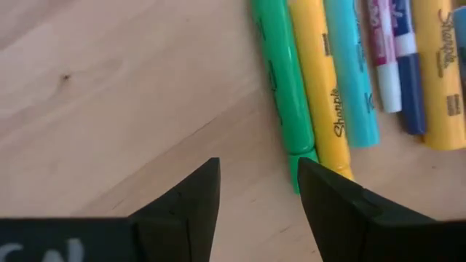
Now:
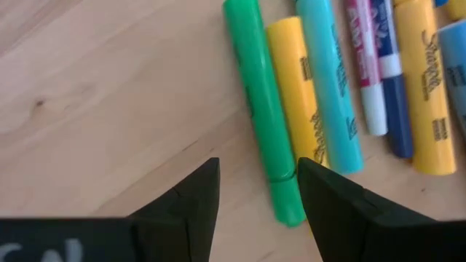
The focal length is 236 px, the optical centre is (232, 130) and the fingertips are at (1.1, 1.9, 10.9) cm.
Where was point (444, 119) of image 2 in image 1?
[457, 95]
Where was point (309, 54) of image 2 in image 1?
[330, 31]
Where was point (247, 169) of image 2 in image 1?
[268, 142]
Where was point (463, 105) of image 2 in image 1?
out of view
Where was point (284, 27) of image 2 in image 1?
[306, 5]
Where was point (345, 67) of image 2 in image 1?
[363, 45]
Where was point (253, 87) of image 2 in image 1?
[276, 61]
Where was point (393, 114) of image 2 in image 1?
[407, 91]
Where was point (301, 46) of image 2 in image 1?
[323, 21]
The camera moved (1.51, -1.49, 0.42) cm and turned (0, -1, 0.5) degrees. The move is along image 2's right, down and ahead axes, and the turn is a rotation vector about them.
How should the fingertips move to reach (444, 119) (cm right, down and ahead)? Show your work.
Same point in image 1: (457, 95)
Lens distortion: small
With the camera's turn undone = (457, 95) rotated by (0, 1, -0.5) degrees = (465, 92)
Parallax in y = 92 − 119 = -27 px
Pixels from centre = 92 − 130 = -38 px
Depth = (focal length × move down − pixels from centre × move ahead) ÷ parallax = (236 × (-1.49) − (-38) × 0.42) ÷ (-27) = (-351.64 − (-15.96)) ÷ (-27) = -335.68 ÷ (-27) = 12.4 cm
Right of the camera ≈ 11.3 cm
Down from the camera ≈ -0.6 cm
From the fingertips = (right, down, depth) − fingertips = (11.3, -0.6, 12.4) − (1.1, 1.9, 10.9) = (10.2, -2.5, 1.5) cm
Would the fingertips close on that exact spot? no
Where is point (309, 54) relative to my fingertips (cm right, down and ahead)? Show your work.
Same point in image 1: (330, 31)
Lens distortion: small
With the camera's turn undone = (330, 31) rotated by (0, 1, -0.5) degrees = (334, 29)
Parallax in x = 334 − 309 = 25 px
Pixels from centre = 334 − 232 = 102 px
Depth = (focal length × move right − pixels from centre × move ahead) ÷ parallax = (236 × 1.51 − 102 × 0.42) ÷ 25 = (356.36 − 42.84) ÷ 25 = 313.52 ÷ 25 = 12.5 cm
Right of the camera = (x − centre x) × depth ÷ focal length = (309 − 232) × 12.5 ÷ 236 = 4.1 cm
Down from the camera = (y − centre y) × depth ÷ focal length = (54 − 130) × 12.5 ÷ 236 = -4.0 cm
From the fingertips = (right, down, depth) − fingertips = (4.1, -4.0, 12.5) − (1.1, 1.9, 10.9) = (3.0, -5.9, 1.6) cm
Would the fingertips close on that exact spot? no
